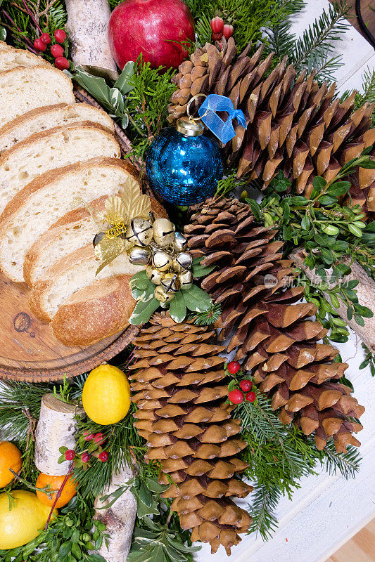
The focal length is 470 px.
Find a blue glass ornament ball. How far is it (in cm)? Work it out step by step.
Location: (183, 167)
Edges: (152, 144), (214, 190)
Apparent size = √((214 - 152)² + (190 - 144)²) = 77 px
Real size ≈ 8.3 cm
Distance from the camera = focal length · real size / apparent size = 470 · 8.3 / 77 = 50.7 cm
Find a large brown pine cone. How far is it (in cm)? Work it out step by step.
Location: (271, 321)
Edges: (204, 203), (343, 449)
Apparent size = √((343 - 204)² + (449 - 203)²) = 283 px
Real size ≈ 29.7 cm
Distance from the camera = focal length · real size / apparent size = 470 · 29.7 / 283 = 49.3 cm
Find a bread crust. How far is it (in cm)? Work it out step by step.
Location: (95, 312)
Edges: (57, 337), (129, 289)
Apparent size = √((129 - 57)² + (337 - 289)²) = 87 px
Real size ≈ 10.1 cm
Distance from the camera = focal length · real size / apparent size = 470 · 10.1 / 87 = 54.6 cm
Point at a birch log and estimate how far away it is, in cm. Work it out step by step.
Location: (54, 435)
Edges: (50, 474), (58, 398)
Apparent size = √((58 - 50)² + (474 - 398)²) = 76 px
Real size ≈ 9.5 cm
Distance from the camera = focal length · real size / apparent size = 470 · 9.5 / 76 = 58.8 cm
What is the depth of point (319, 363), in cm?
49.4
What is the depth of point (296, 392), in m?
0.490
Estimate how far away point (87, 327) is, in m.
0.550
